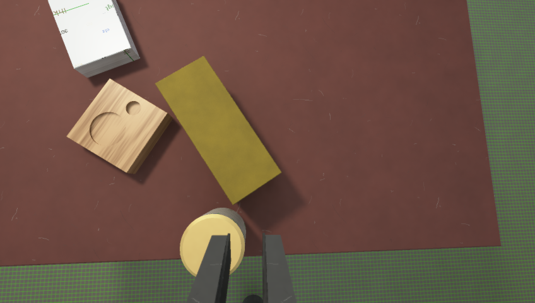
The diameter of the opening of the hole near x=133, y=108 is 2 centimetres.
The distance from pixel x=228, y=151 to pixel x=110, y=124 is 19 centimetres.
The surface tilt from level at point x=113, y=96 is 0°.
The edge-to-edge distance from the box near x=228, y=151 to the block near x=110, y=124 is 1 centimetre.
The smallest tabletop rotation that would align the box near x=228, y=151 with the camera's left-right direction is 56°.
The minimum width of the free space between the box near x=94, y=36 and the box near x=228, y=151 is 9 centimetres.
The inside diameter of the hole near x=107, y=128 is 5 centimetres.
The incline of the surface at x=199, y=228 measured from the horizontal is 0°.
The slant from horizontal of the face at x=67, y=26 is 0°.
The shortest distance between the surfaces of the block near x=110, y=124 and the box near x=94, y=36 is 3 centimetres.
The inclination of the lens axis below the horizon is 81°.
